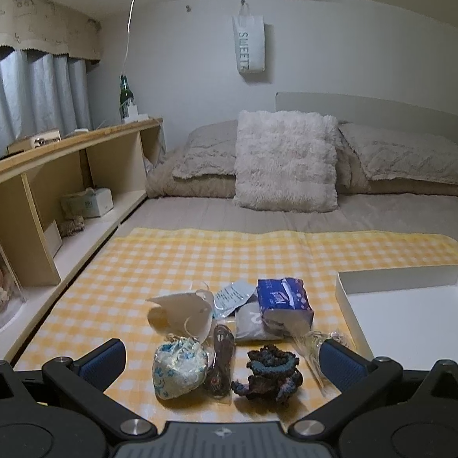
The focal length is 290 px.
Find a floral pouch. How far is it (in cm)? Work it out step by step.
Location: (179, 366)
Endpoints: (151, 370), (208, 366)
Apparent span = √((208 - 151)² + (370 - 366)²) = 57 px
Real span ≈ 7.1 cm
Distance from the camera = focal length · real span / apparent span = 290 · 7.1 / 57 = 36.1 cm
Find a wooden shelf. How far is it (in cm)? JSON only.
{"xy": [26, 190], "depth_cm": 44.8}
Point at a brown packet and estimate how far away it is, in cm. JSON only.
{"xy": [222, 351], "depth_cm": 40.3}
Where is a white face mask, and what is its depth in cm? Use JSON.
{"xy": [184, 310], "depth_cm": 45.0}
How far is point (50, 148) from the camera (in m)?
0.502
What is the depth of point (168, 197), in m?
1.116
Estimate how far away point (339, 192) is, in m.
1.052
